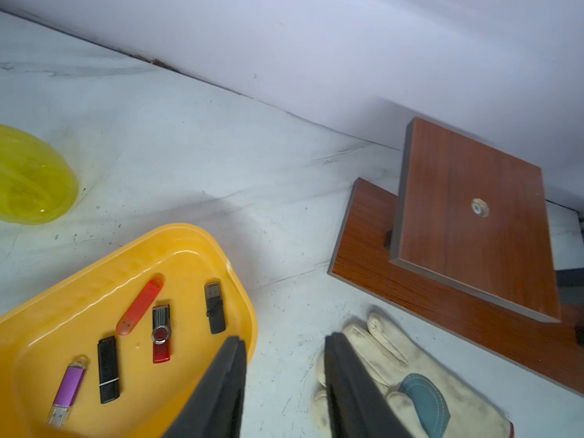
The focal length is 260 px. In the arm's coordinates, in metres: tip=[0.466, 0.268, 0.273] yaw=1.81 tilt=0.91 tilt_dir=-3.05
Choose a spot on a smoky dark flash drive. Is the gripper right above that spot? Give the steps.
Smoky dark flash drive: at (213, 295)
Spot straight below the gripper: (251, 336)
Error right in the image ~ -0.045 m
Error up in the image ~ 0.040 m
Image right, in the arm's axes = (cos(yaw), sin(yaw)) = (cos(1.81), sin(1.81)) = (-0.237, 0.972)
Image up, in the arm's axes = (-sin(yaw), cos(yaw)) = (-0.972, -0.237)
Move = error right * image right + error up * image up = -0.045 * (-0.237, 0.972) + 0.040 * (-0.972, -0.237) = (-0.028, -0.053) m
Goal = tip + move = (0.466, 0.268) + (-0.028, -0.053) = (0.438, 0.215) m
Distance to move = sqrt((-0.028)**2 + (-0.053)**2) = 0.060 m
Lined up (within 0.02 m)? 0.060 >= 0.02, so no
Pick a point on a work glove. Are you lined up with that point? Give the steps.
Work glove: at (440, 409)
Spot straight below the gripper: (251, 336)
Error right in the image ~ 0.242 m
Error up in the image ~ -0.079 m
Image right, in the arm's axes = (cos(yaw), sin(yaw)) = (cos(1.81), sin(1.81)) = (-0.237, 0.972)
Image up, in the arm's axes = (-sin(yaw), cos(yaw)) = (-0.972, -0.237)
Move = error right * image right + error up * image up = 0.242 * (-0.237, 0.972) + (-0.079) * (-0.972, -0.237) = (0.019, 0.254) m
Goal = tip + move = (0.466, 0.268) + (0.019, 0.254) = (0.485, 0.522) m
Distance to move = sqrt(0.019**2 + 0.254**2) = 0.255 m
Lined up (within 0.02 m)? 0.255 >= 0.02, so no
